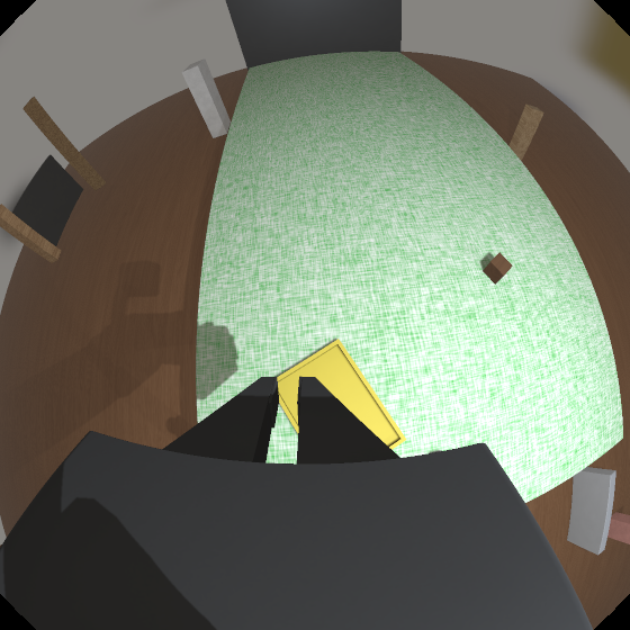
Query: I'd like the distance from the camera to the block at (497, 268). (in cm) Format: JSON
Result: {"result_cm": 34.4}
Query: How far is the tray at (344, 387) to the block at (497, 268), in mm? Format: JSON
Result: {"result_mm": 307}
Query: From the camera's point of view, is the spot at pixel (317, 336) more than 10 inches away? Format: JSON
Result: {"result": true}
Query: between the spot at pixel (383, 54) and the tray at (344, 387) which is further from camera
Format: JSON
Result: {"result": "spot at pixel (383, 54)"}
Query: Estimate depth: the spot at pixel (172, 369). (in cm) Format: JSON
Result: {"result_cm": 110.3}
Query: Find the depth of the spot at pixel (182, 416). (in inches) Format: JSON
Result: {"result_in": 40.1}
